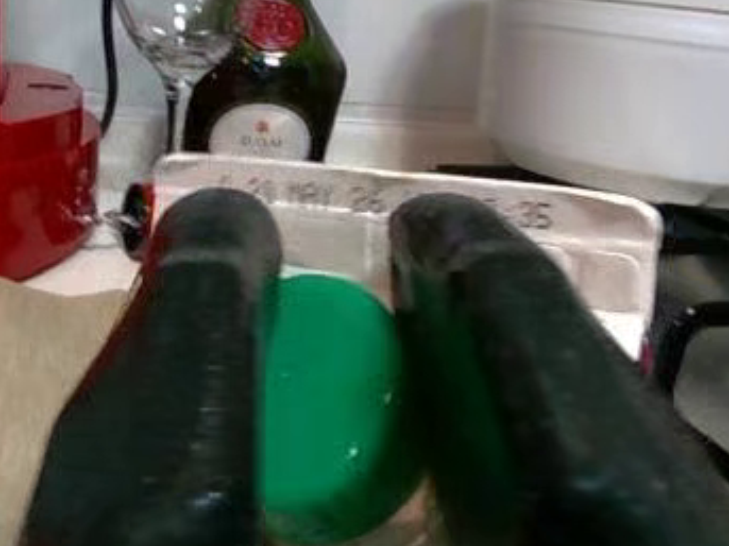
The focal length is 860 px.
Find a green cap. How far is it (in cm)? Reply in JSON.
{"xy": [338, 445], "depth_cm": 8.6}
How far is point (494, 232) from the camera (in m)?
0.089
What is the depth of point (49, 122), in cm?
38.6
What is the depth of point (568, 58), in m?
0.438
